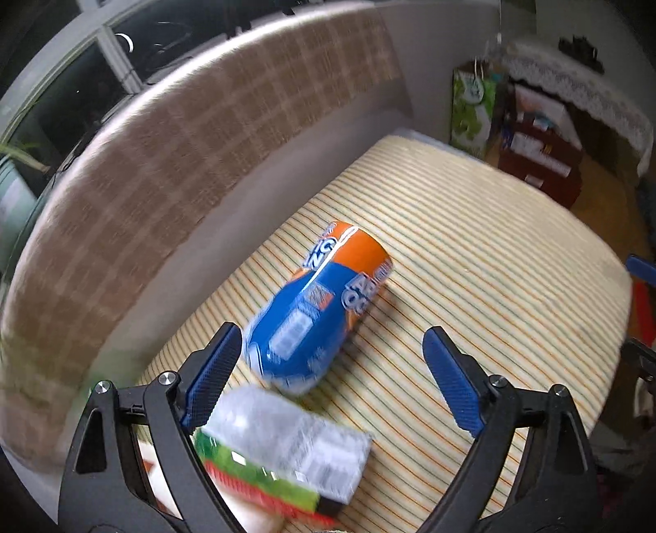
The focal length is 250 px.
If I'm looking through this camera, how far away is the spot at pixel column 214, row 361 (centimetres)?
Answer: 8.1 centimetres.
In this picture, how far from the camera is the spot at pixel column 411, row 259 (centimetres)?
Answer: 22.7 centimetres.
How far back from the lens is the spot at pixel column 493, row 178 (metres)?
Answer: 0.247 metres.
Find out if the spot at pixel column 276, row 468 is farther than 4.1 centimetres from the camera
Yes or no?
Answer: Yes.
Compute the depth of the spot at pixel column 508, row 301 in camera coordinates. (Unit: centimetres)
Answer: 18.1 centimetres.
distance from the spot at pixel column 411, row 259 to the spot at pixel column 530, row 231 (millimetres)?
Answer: 143 millimetres.
